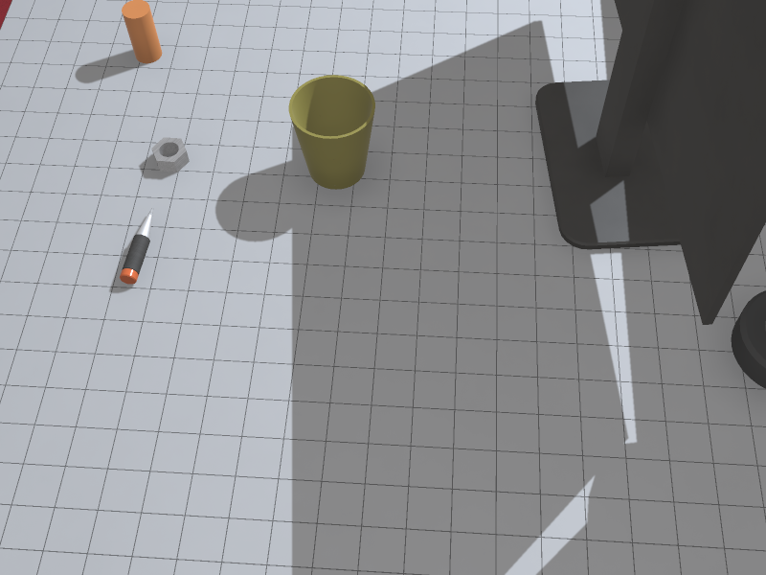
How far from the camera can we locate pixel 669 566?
770mm

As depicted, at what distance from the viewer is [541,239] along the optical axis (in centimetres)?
94.9

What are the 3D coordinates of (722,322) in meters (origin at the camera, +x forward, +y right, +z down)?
(0.894, 0.314, 0.032)

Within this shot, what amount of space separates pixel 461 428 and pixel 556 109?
384 mm

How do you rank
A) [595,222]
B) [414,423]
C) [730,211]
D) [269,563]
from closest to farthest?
[730,211] → [269,563] → [414,423] → [595,222]

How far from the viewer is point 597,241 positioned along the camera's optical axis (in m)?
0.933

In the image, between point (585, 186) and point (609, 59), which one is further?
point (609, 59)

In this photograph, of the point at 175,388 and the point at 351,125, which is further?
the point at 351,125

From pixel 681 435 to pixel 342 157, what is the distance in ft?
1.324

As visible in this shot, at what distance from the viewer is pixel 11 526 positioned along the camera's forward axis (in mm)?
796

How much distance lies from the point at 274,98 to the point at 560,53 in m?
0.327

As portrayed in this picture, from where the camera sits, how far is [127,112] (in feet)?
3.442

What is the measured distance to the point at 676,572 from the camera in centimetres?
76.8

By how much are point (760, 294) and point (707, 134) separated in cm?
18.9

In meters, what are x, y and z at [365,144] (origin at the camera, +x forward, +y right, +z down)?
(0.942, -0.017, -0.140)

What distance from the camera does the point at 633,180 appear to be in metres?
0.974

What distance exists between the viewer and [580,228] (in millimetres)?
943
